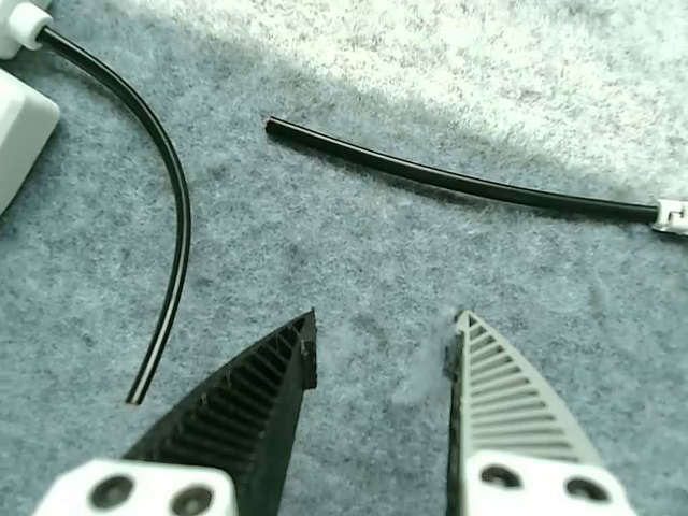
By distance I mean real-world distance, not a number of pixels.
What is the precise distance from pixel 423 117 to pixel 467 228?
0.039m

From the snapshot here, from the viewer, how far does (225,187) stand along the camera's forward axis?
156mm

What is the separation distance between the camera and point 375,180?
15.8 centimetres

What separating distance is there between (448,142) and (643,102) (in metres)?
0.066

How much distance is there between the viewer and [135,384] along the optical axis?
11.4cm

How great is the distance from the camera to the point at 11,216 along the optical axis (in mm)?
154

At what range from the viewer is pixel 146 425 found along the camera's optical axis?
15.6 centimetres

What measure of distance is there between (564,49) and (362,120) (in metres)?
0.071

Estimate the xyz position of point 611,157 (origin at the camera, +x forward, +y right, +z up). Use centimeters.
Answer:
(16.0, 8.8, 3.3)

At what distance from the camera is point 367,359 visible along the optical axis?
158mm

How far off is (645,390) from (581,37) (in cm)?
11.9

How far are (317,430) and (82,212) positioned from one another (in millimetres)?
102

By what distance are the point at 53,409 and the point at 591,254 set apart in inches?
7.11

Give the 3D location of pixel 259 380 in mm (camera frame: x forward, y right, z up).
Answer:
(104, -18, -26)

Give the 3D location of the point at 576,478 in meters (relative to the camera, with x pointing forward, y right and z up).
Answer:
(0.074, 0.035, -0.034)

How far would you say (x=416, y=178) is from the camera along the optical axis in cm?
15.7

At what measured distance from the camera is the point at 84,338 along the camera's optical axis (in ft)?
0.507

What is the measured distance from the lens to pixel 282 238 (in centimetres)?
15.7
